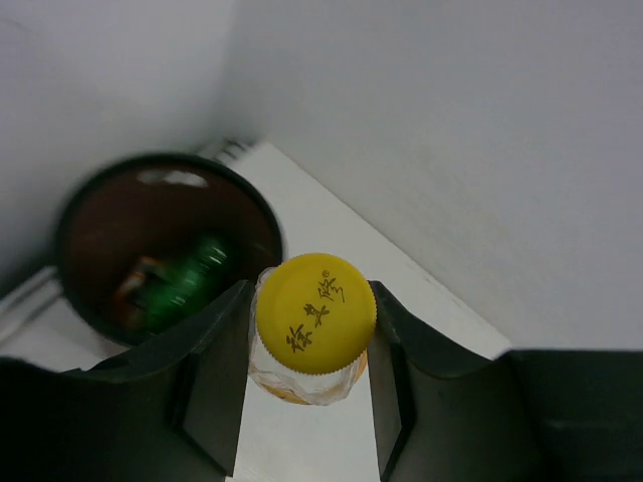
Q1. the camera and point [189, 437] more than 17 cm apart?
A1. Nope

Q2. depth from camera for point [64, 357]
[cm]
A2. ~47.2 cm

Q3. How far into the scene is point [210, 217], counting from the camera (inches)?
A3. ~17.8 in

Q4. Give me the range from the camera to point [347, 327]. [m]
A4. ~0.107 m

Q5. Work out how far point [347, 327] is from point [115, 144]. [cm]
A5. ~60.4 cm

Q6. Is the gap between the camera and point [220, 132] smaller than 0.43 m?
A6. Nope

